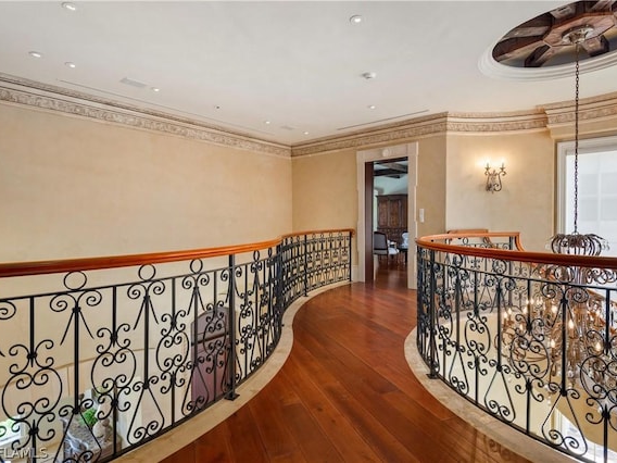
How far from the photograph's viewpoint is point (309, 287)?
5732 mm

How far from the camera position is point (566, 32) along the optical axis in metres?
3.25

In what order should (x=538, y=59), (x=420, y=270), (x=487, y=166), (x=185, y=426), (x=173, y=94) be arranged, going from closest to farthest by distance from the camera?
(x=185, y=426) < (x=420, y=270) < (x=538, y=59) < (x=173, y=94) < (x=487, y=166)

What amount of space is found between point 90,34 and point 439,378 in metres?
4.31

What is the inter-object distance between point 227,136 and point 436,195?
13.1 feet

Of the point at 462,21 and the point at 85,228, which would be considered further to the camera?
the point at 85,228

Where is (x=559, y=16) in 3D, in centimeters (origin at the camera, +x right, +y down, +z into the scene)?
(236, -201, 309)

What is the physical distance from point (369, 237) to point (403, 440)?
476 cm

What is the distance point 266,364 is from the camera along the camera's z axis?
9.93ft

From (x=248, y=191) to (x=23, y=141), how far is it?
3.50 metres

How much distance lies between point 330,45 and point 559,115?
12.9ft

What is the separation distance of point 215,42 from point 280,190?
4.45 metres

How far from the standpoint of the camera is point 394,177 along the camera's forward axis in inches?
438

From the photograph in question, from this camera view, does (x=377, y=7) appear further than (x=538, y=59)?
No

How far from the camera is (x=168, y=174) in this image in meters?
5.67

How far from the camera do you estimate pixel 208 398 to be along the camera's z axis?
93.3 inches

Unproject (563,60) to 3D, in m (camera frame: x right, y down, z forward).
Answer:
(3.17, -2.12, 4.09)

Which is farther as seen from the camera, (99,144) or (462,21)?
(99,144)

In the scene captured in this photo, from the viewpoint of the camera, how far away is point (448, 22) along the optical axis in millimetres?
2885

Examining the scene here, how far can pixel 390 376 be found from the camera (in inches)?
109

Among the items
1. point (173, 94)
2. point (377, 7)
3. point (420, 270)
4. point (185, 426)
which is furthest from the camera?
point (173, 94)

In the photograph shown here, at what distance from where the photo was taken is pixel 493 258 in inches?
85.6

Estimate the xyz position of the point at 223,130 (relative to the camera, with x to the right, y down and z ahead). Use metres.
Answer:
(-1.60, -1.89, 6.39)
